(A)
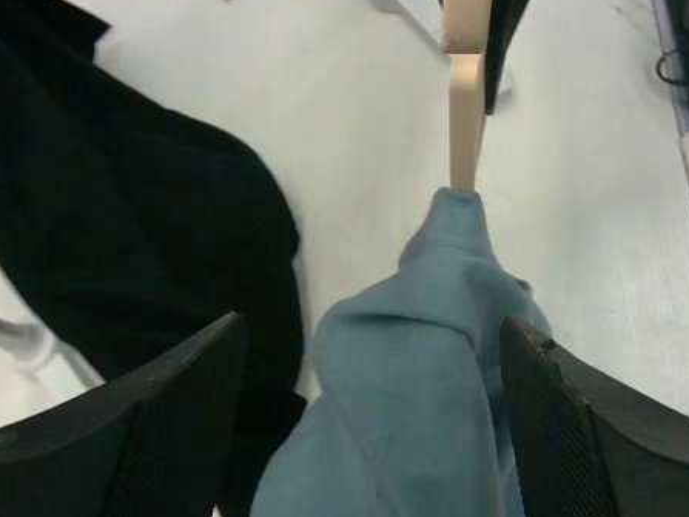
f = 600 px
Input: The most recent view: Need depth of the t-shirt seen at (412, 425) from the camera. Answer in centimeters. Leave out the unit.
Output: 15.2
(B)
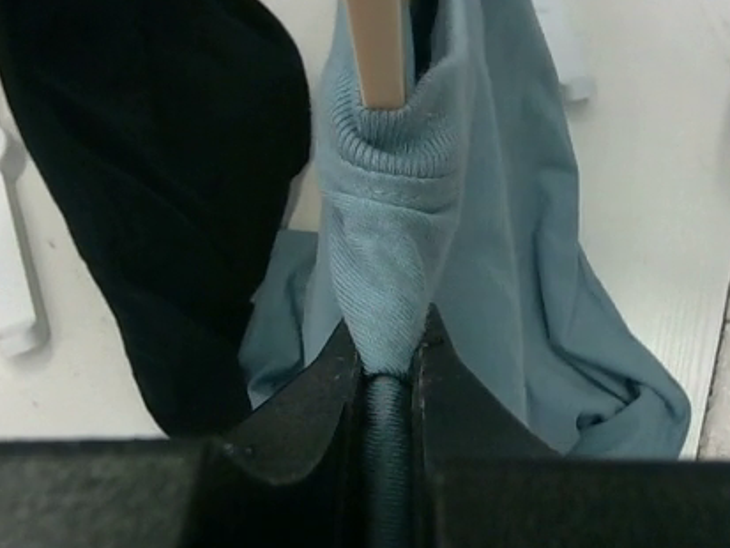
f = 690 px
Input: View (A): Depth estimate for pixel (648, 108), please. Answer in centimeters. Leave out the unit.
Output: 51.8
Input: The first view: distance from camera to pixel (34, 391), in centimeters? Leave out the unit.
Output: 60.7
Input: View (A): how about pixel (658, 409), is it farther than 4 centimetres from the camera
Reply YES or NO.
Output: YES
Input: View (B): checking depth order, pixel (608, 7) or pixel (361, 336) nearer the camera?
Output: pixel (361, 336)
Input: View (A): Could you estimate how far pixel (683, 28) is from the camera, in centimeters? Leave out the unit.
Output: 51.5
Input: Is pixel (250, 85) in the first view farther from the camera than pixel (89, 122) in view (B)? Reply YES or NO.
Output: YES
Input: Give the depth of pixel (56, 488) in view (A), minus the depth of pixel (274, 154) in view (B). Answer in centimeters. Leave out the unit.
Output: -47.2
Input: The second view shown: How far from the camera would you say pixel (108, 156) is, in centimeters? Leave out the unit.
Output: 35.6
